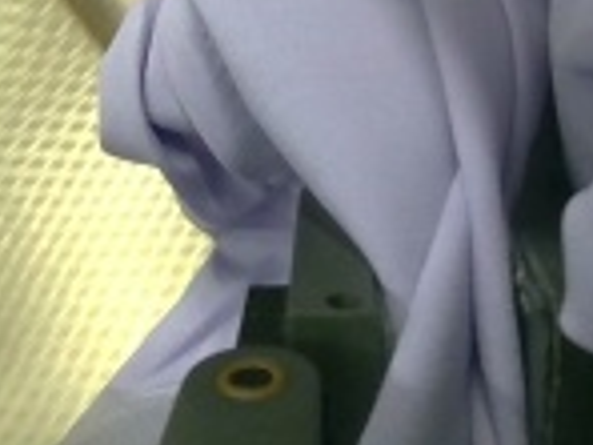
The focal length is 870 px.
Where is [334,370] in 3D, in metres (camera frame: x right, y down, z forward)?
(0.004, 0.013, 0.078)

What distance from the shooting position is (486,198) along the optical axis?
0.083 meters

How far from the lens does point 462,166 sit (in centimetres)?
8.4

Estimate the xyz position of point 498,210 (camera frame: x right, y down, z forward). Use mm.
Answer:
(20, -1, 83)

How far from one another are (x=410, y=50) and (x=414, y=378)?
3.3 cm

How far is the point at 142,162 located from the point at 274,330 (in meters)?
0.041

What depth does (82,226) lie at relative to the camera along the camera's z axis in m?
0.163

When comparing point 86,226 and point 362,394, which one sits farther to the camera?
point 86,226

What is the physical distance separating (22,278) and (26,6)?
53 millimetres

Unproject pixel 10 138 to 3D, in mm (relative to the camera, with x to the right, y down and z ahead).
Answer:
(-56, -17, 174)

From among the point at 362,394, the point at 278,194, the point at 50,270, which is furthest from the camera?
the point at 50,270

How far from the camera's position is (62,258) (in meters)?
0.161

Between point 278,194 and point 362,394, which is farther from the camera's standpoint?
point 278,194

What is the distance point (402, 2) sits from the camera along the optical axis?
8.9 centimetres

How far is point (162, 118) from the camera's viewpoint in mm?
106

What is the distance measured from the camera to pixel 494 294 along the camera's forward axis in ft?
0.265

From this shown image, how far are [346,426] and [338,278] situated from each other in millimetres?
14

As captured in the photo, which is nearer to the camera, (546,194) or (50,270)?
(546,194)

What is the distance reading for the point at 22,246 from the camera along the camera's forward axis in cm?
16.5

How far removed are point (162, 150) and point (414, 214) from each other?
0.129ft

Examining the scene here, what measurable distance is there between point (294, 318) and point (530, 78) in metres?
0.035

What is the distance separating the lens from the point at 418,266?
8.4 cm

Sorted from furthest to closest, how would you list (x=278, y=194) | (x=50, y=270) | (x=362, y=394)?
(x=50, y=270) > (x=278, y=194) > (x=362, y=394)
